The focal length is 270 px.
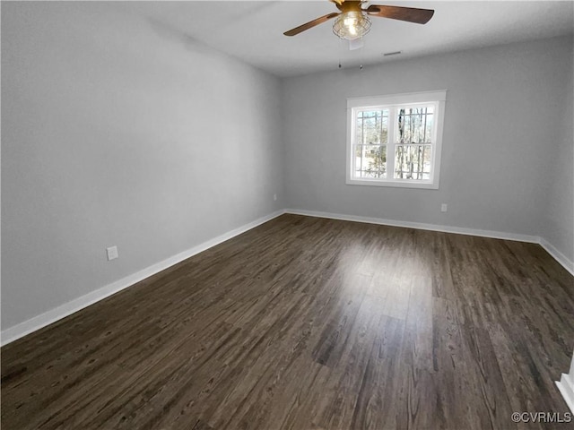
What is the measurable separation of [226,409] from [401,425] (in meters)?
0.91

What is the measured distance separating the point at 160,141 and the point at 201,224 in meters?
1.21

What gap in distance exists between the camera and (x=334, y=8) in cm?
258

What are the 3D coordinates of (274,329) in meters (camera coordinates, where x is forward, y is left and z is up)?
(2.11, 0.10, -0.90)

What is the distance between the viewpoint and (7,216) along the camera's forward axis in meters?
1.97

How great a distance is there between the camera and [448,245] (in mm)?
3797

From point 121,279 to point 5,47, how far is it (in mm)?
2081

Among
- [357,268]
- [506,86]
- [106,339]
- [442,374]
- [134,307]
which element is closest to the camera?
[442,374]

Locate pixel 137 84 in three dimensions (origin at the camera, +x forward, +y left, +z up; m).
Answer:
(2.77, 1.55, 1.35)

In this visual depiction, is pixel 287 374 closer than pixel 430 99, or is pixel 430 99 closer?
pixel 287 374

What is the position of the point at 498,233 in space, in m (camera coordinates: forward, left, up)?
(4.05, -3.20, -0.28)

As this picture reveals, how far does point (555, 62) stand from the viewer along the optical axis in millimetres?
3410

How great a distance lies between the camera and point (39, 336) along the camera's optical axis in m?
2.09

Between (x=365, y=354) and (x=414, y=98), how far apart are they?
4.00 meters

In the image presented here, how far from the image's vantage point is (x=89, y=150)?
2420 mm

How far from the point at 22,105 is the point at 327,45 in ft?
10.9

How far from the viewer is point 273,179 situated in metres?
5.34

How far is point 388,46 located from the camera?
11.9 feet

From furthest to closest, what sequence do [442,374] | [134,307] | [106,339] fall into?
[134,307] → [106,339] → [442,374]

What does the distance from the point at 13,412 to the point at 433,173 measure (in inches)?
203

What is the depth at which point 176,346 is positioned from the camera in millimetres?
1953

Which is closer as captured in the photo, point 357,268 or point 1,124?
point 1,124

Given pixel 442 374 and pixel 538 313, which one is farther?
pixel 538 313
